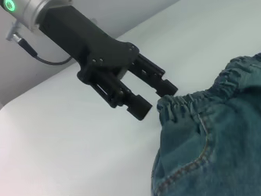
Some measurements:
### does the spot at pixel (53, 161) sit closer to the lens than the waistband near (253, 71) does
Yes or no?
No.

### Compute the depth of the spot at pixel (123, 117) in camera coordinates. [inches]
23

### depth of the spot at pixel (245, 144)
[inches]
16

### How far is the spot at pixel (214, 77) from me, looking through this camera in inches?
21

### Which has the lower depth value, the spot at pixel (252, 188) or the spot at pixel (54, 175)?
spot at pixel (252, 188)

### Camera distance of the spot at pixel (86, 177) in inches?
20

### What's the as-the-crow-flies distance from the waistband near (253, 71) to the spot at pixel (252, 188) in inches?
5

